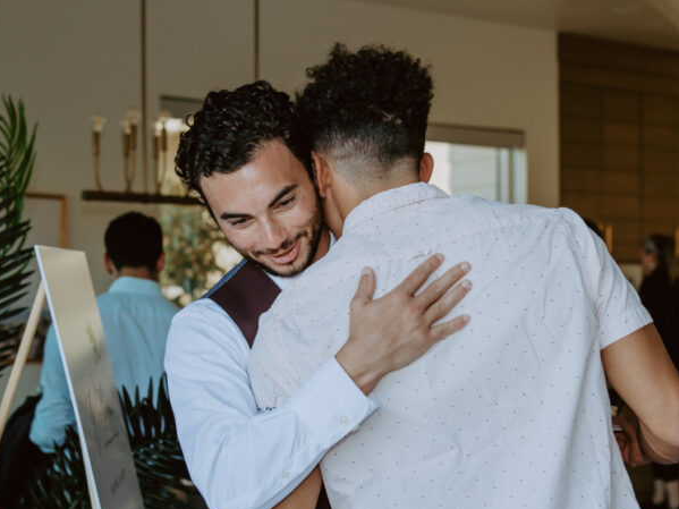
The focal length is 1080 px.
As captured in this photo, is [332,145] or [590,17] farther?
[590,17]

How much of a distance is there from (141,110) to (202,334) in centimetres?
393

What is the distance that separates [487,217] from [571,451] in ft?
0.99

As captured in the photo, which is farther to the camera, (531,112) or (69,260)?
(531,112)

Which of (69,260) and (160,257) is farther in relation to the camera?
(160,257)

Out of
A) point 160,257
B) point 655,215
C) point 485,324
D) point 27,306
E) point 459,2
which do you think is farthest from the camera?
point 655,215

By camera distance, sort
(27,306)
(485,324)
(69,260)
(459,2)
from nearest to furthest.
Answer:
1. (485,324)
2. (69,260)
3. (27,306)
4. (459,2)

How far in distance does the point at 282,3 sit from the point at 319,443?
482 centimetres

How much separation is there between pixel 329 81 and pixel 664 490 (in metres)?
6.14

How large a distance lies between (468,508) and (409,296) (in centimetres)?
27

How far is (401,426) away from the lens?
133 cm

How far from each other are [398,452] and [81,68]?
4205mm

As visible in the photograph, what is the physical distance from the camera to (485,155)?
6.86 meters

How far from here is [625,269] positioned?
7.36 m

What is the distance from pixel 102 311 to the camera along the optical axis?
3.54 m

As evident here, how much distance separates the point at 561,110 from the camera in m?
7.11

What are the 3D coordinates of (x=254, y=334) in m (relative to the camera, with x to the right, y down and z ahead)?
(-0.13, 0.12, 1.61)

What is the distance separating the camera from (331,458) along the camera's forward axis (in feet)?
4.53

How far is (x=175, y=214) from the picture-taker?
18.3 ft

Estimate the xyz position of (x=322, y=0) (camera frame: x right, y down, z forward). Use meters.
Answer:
(-0.09, -1.39, 6.00)

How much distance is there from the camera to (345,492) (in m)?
1.36

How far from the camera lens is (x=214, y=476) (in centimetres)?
136

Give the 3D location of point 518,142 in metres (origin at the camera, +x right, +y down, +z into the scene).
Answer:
(1.12, -0.70, 6.80)
